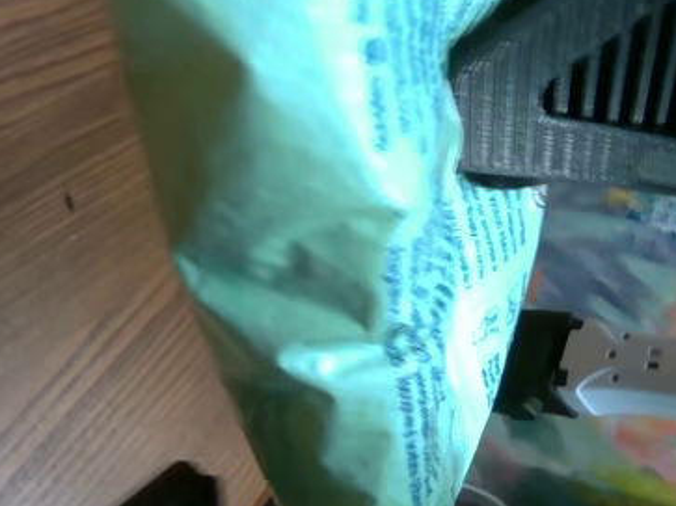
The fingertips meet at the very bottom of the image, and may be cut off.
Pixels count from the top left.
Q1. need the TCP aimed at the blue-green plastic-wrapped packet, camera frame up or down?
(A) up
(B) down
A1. A

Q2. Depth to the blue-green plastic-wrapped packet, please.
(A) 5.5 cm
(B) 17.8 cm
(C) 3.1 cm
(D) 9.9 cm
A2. A

